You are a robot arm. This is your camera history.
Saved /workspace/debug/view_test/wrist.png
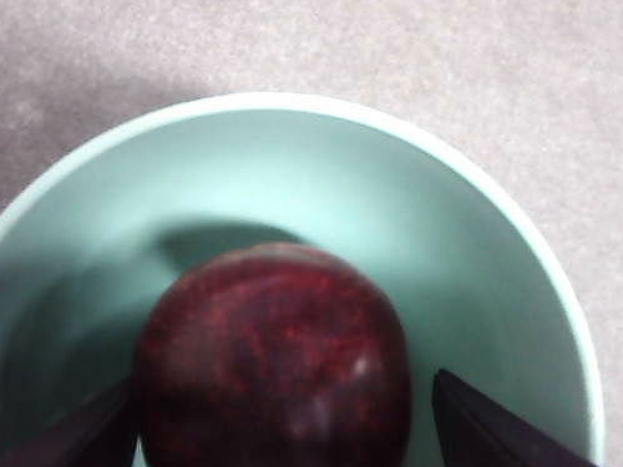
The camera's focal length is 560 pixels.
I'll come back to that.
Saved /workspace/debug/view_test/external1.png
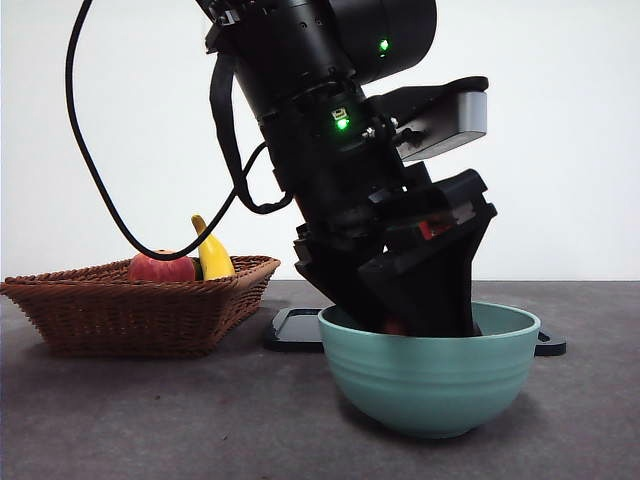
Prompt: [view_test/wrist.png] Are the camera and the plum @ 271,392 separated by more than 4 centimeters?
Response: yes

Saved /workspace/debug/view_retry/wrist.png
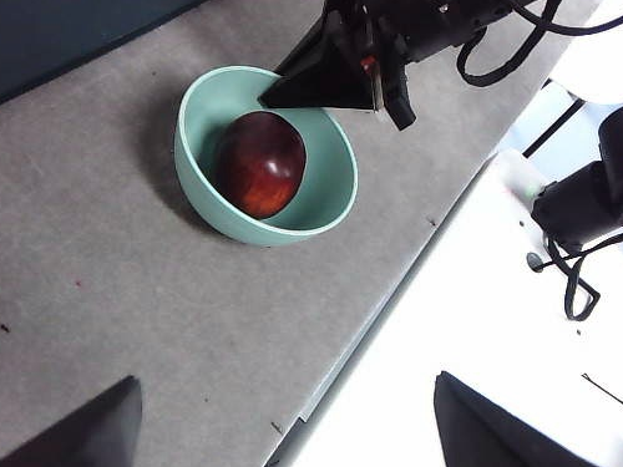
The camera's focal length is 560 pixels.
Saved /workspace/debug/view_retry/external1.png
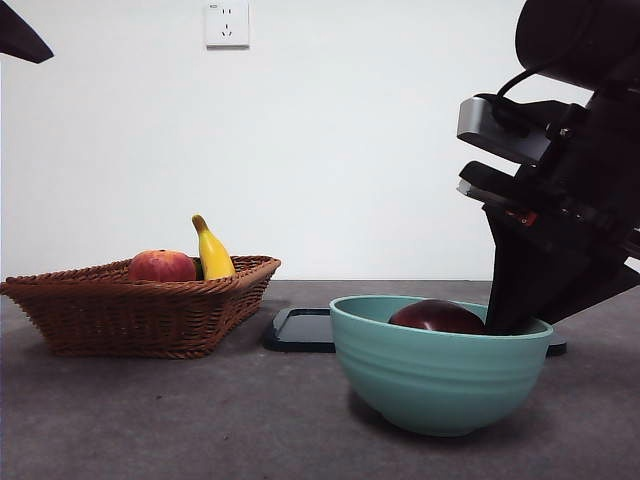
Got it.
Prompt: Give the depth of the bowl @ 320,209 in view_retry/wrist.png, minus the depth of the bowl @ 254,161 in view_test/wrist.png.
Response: 24 centimeters

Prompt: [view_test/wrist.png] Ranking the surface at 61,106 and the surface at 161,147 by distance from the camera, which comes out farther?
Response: the surface at 61,106

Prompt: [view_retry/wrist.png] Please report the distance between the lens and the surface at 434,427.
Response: 39 centimeters

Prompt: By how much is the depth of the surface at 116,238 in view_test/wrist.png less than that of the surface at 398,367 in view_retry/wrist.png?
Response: 26 centimeters

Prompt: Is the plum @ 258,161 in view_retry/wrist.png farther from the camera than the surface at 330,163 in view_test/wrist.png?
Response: yes

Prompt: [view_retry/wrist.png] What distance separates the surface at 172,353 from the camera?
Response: 32 centimeters

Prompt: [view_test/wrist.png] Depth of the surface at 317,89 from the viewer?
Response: 17 centimeters

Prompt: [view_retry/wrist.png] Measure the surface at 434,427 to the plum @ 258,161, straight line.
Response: 22 centimeters

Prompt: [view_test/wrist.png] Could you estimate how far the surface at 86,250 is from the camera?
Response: 13 centimeters

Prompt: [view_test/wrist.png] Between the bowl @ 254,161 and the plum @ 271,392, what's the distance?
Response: 6 centimeters

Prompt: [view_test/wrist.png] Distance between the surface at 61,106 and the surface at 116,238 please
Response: 5 centimeters

